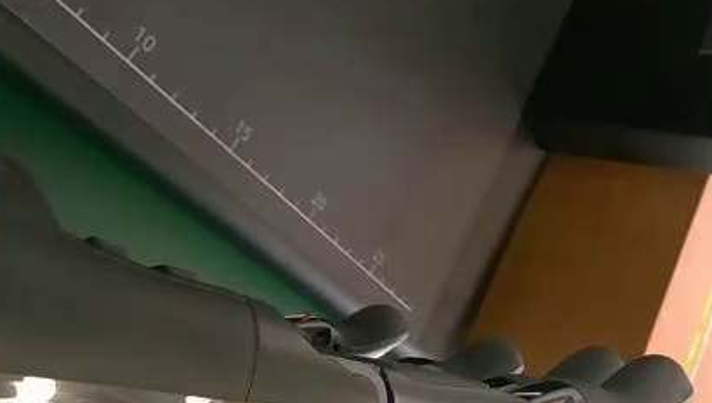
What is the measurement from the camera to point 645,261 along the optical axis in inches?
18.09

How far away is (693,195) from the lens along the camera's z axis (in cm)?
47.6

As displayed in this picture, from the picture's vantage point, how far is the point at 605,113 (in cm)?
41.5

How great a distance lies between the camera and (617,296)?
45.4 cm

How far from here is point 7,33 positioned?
242 mm

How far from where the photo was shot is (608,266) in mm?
465

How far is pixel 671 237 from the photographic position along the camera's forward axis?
1.521 ft
